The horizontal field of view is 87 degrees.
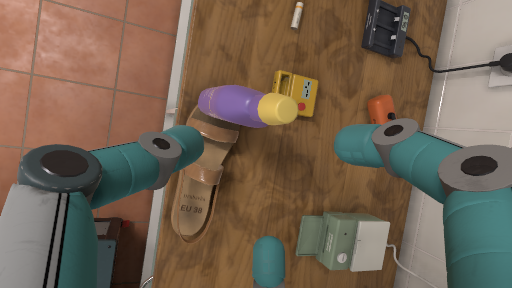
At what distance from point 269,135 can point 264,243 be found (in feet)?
1.220

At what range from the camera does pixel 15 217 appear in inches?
2.70

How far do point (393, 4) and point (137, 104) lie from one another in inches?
42.06

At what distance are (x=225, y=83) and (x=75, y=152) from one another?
16.50 inches

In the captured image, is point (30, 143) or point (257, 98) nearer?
point (257, 98)

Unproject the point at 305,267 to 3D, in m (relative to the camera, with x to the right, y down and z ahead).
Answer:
(0.110, 0.275, 0.606)

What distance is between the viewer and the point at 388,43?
0.615 meters

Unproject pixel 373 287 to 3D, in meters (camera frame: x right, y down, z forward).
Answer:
(0.300, 0.366, 0.693)

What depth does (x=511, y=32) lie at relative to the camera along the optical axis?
0.558 metres

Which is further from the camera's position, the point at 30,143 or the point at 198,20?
the point at 30,143

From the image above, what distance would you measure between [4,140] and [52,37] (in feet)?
1.485

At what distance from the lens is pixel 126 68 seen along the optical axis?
1.213 metres

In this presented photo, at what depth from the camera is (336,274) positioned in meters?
0.642

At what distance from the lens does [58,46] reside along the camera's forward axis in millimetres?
1113

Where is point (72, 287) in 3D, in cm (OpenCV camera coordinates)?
(-4.1, 3.2, 6.1)

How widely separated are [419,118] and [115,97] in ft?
3.840

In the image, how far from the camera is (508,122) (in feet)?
1.781

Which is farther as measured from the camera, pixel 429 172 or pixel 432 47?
pixel 432 47

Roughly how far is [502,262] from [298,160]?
514 mm

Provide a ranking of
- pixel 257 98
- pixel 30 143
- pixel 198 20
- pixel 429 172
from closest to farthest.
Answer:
pixel 429 172, pixel 257 98, pixel 198 20, pixel 30 143

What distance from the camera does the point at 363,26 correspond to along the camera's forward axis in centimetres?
59.9

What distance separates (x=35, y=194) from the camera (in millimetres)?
74

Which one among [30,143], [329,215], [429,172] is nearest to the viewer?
[429,172]
